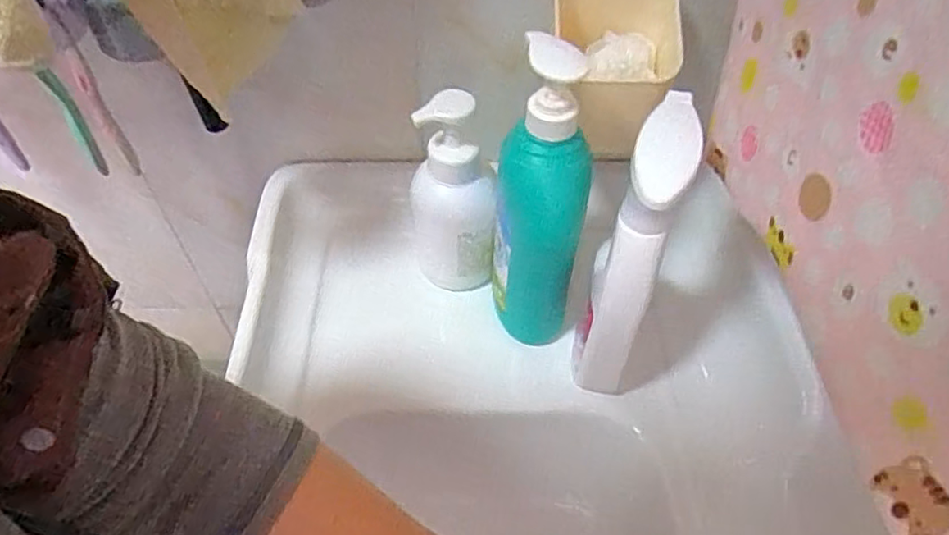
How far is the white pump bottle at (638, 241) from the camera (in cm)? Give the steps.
Opposite edges: (690, 93), (586, 390)
Actual size ≈ 23.5 cm
Size in the image = √((690 − 586)² + (390 − 93)²) = 315 px
Focal length ≈ 630 px
Distance = focal length × actual size ÷ size in the image = 630 × 23.5 ÷ 315 = 47.0 cm
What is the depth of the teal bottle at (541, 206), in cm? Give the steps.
Opposite edges: (553, 35), (535, 345)
Actual size ≈ 24.8 cm
Size in the image = √((553 − 535)² + (345 − 35)²) = 311 px
Distance = focal length × actual size ÷ size in the image = 630 × 24.8 ÷ 311 = 50.2 cm
